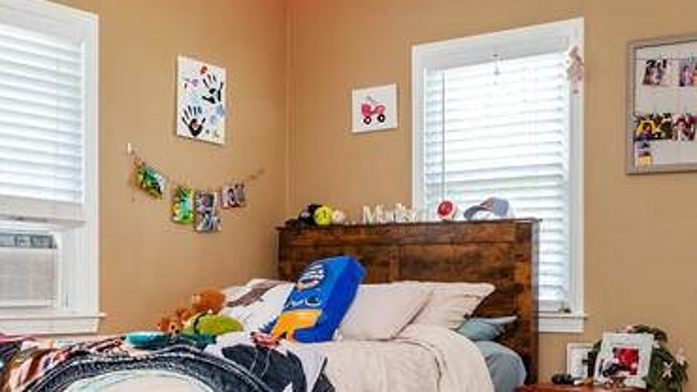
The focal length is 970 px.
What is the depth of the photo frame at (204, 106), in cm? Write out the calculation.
Edge pixels: (201, 60), (200, 142)
True size ≈ 37.6 cm
Size in pixels = √((201 − 200)² + (142 − 60)²) = 82 px
Distance = focal length × true size ÷ size in pixels = 970 × 37.6 ÷ 82 = 444.8 cm
